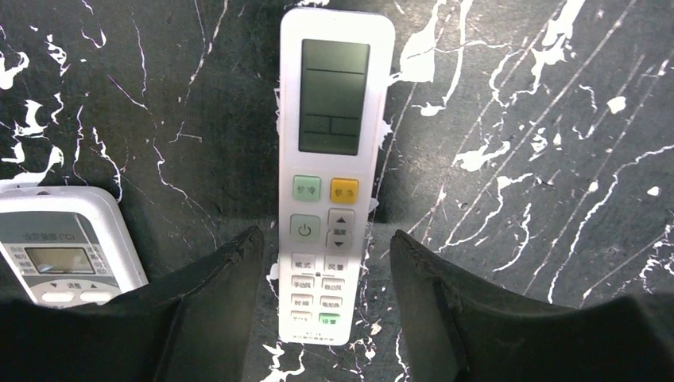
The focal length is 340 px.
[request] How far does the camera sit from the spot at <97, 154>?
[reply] 14.6 cm
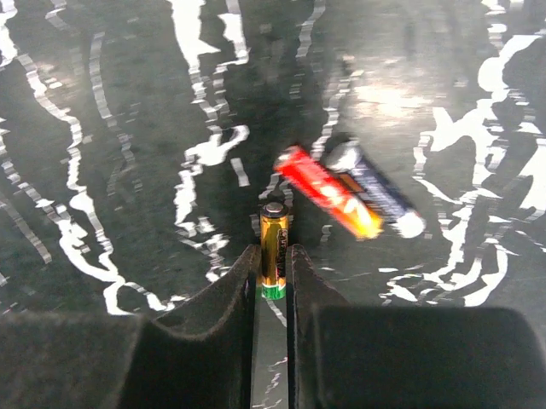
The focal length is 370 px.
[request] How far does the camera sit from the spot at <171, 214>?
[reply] 14.5 cm
